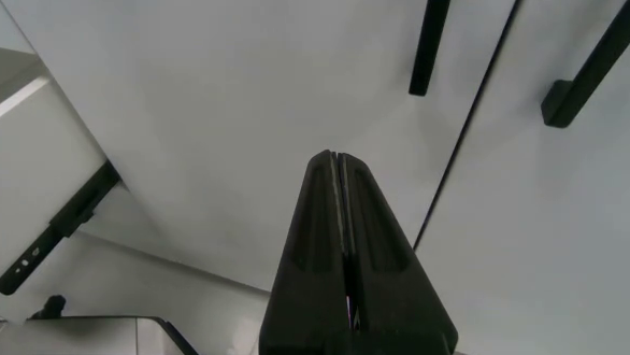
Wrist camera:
What distance is the surface at (606,39) from the camera at in cm? A rough figure will do. Write numbers in words.
Sixteen centimetres.

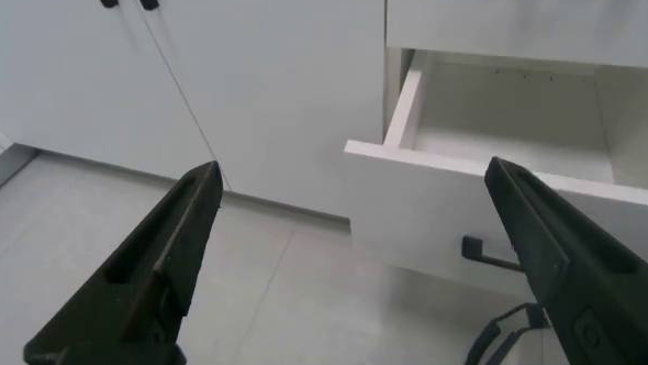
What distance is the surface at (304,15) from the camera at in cm? A rough figure will do. Write numbers in words.
Forty-six centimetres.

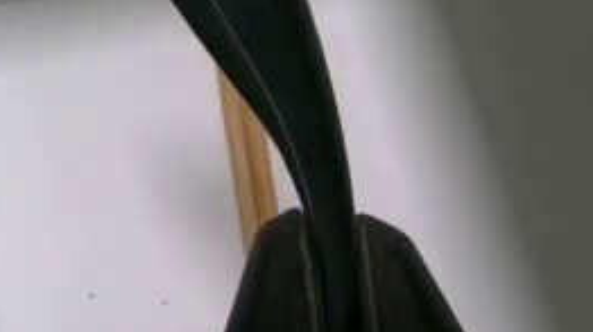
What distance is the surface at (487,274) from the camera at in cm? A rough figure will do. Write numbers in words.
Twenty-seven centimetres.

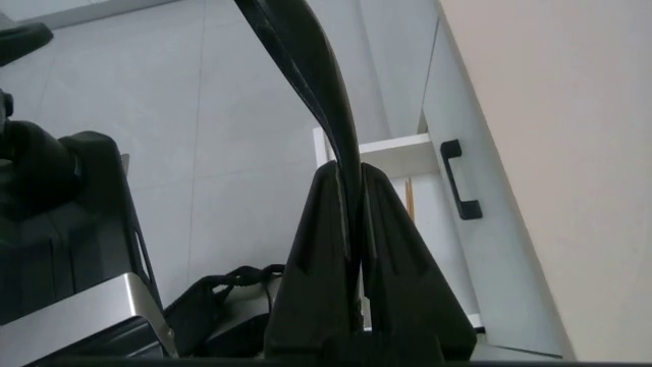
What distance is the surface at (154,49) from the camera at in cm? A rough figure will do. Write numbers in words.
One hundred fifty-seven centimetres.

